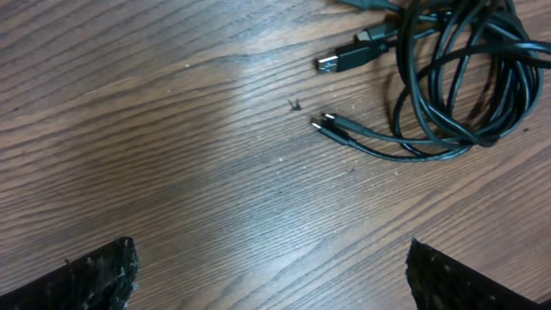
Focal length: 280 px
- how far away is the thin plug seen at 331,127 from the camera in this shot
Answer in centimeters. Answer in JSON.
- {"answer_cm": 19}
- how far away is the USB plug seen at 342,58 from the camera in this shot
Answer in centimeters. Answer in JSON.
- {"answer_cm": 18}
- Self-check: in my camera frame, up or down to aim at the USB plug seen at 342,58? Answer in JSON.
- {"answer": "up"}
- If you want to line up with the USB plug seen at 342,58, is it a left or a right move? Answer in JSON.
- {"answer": "right"}
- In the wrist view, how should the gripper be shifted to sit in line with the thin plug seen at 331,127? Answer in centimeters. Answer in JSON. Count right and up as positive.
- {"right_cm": 4, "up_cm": 0}
